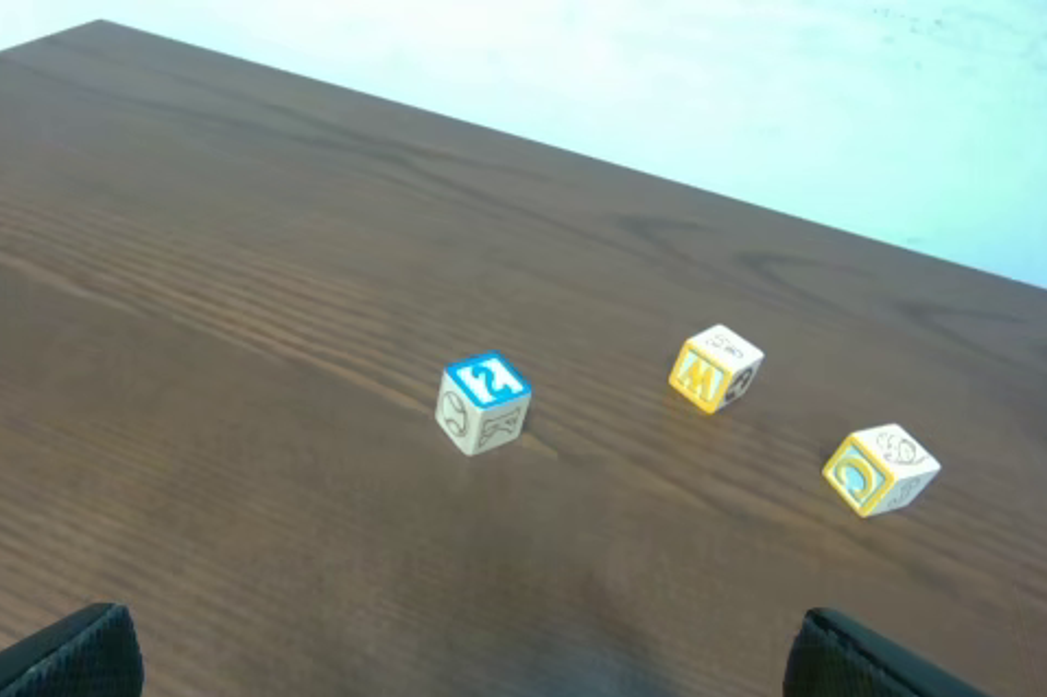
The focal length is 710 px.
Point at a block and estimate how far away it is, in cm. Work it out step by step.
Position in the image: (484, 394)
Opposite edges: (436, 418), (529, 387)
Size in pixels = sqrt((529 - 436)^2 + (418 - 387)^2) = 98 px
Actual size: about 4.5 cm
Distance from the camera = focal length * actual size / size in pixels = 710 * 4.5 / 98 = 32.6 cm
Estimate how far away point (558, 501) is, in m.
0.307
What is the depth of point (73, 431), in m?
0.292
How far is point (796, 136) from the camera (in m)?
0.561
